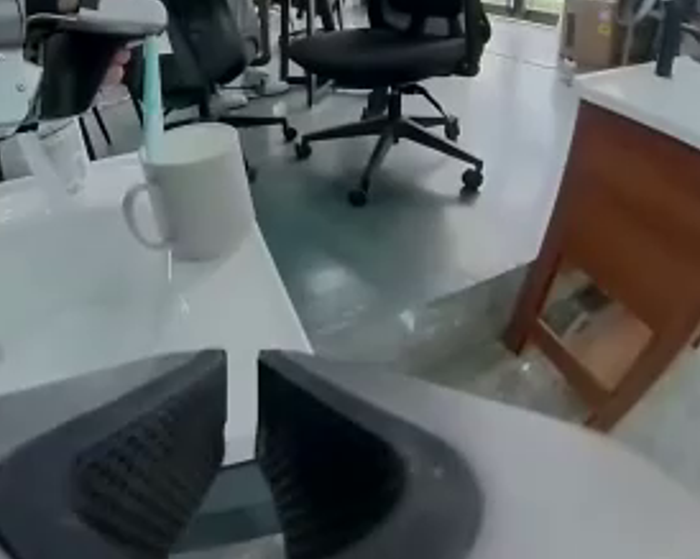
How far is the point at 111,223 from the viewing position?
0.362 metres

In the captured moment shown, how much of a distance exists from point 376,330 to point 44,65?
815 millimetres

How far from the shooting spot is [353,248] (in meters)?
1.056

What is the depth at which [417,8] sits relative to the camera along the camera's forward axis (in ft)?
3.897

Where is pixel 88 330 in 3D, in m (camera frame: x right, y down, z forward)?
(-0.285, 0.073, 0.378)

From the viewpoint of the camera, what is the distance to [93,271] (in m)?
0.377

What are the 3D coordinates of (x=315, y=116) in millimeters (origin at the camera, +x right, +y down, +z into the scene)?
(-141, -766, 1718)

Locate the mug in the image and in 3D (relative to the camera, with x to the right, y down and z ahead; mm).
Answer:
[200,195], at (-107, -59, 260)

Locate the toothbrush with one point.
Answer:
(152, 75)

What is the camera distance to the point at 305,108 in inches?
70.05

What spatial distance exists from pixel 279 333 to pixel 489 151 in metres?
1.430

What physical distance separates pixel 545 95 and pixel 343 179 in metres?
1.431

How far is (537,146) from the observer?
1.501m

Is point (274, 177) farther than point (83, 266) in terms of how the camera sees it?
Yes

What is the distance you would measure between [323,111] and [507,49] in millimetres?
1861

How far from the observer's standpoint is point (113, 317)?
38.6cm

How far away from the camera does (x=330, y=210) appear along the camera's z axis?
117.5 cm

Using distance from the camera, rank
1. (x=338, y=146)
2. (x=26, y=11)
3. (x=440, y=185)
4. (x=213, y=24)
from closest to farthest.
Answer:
(x=26, y=11)
(x=213, y=24)
(x=440, y=185)
(x=338, y=146)

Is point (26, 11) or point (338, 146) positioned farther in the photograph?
point (338, 146)
